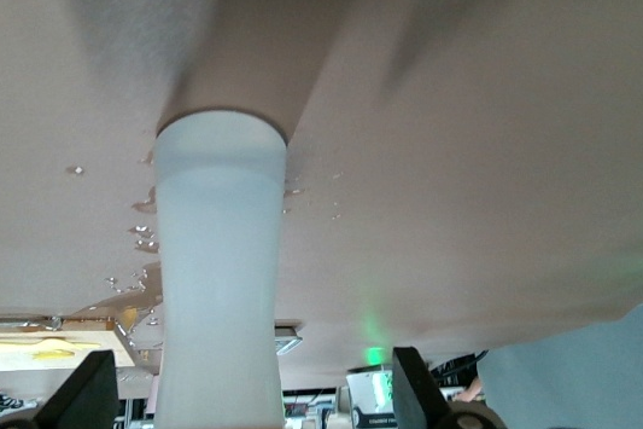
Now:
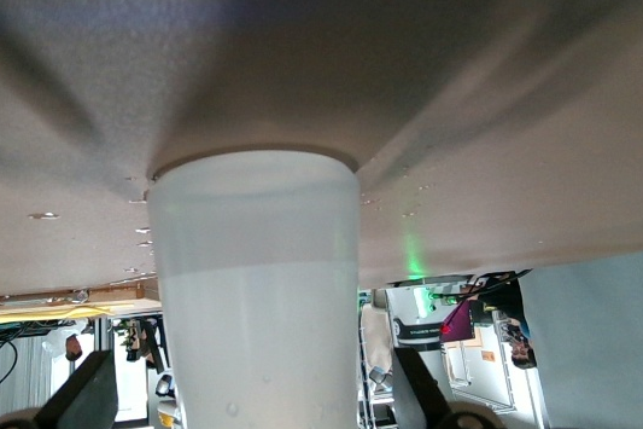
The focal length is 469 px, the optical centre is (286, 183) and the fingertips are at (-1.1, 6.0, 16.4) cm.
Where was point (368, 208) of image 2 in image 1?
[313, 217]
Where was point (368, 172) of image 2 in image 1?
[301, 151]
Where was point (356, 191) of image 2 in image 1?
[283, 164]
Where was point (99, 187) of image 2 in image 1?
[122, 139]
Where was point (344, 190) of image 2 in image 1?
[274, 160]
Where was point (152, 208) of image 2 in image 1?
[154, 165]
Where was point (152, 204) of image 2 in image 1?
[154, 161]
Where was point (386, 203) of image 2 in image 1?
[329, 210]
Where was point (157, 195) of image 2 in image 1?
[158, 149]
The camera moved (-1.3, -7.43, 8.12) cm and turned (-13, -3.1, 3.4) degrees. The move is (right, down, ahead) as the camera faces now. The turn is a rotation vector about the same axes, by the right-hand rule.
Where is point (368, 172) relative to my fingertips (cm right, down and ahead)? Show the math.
Same point in image 1: (301, 151)
Lens distortion: small
Without the rotation = (301, 151) rotated by (13, 3.1, -3.4) degrees = (322, 39)
Parallax in y = 39 − 172 = -133 px
Pixels from centre = 39 − 183 = -144 px
Depth = (focal length × move down − pixels from centre × move ahead) ÷ parallax = (469 × (-7.43) − (-144) × 8.12) ÷ (-133) = (-3484.67 − (-1169.28)) ÷ (-133) = -2315.39 ÷ (-133) = 17.4 cm
Right of the camera = (x − centre x) × depth ÷ focal length = (368 − 286) × 17.4 ÷ 469 = 3.0 cm
Down from the camera = (y − centre y) × depth ÷ focal length = (172 − 183) × 17.4 ÷ 469 = -0.4 cm
Offset = (right, down, depth) − fingertips = (3.0, -0.4, 17.4) − (-1.1, 6.0, 16.4) = (4.1, -6.4, 1.0) cm
Between the fingers? no
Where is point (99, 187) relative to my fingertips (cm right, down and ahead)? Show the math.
Same point in image 1: (122, 139)
Lens distortion: small
Without the rotation = (122, 139) rotated by (13, 3.1, -3.4) degrees = (138, 39)
Parallax in y = 39 − 187 = -148 px
Pixels from centre = 39 − 183 = -144 px
Depth = (focal length × move down − pixels from centre × move ahead) ÷ parallax = (469 × (-7.43) − (-144) × 8.12) ÷ (-148) = (-3484.67 − (-1169.28)) ÷ (-148) = -2315.39 ÷ (-148) = 15.6 cm
Right of the camera = (x − centre x) × depth ÷ focal length = (99 − 286) × 15.6 ÷ 469 = -6.2 cm
Down from the camera = (y − centre y) × depth ÷ focal length = (187 − 183) × 15.6 ÷ 469 = 0.1 cm
Offset = (right, down, depth) − fingertips = (-6.2, 0.1, 15.6) − (-1.1, 6.0, 16.4) = (-5.1, -5.9, -0.8) cm
Between the fingers? no
